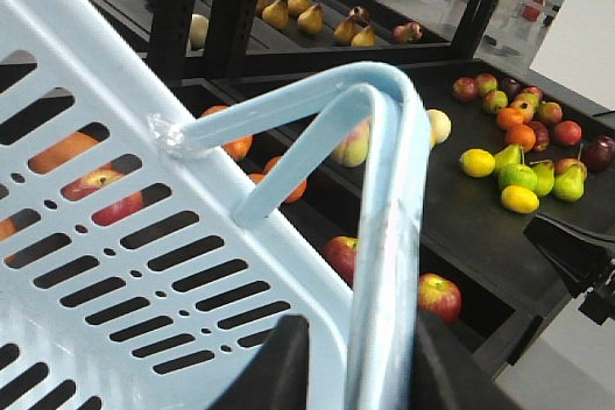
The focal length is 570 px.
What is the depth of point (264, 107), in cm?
20.4
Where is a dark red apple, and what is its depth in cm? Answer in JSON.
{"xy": [340, 249], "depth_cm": 76.6}
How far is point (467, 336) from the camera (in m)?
0.822
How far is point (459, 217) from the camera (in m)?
1.104
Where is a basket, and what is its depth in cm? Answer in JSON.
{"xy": [135, 316], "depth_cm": 30.3}
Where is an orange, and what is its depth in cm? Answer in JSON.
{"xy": [521, 135], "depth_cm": 147.4}
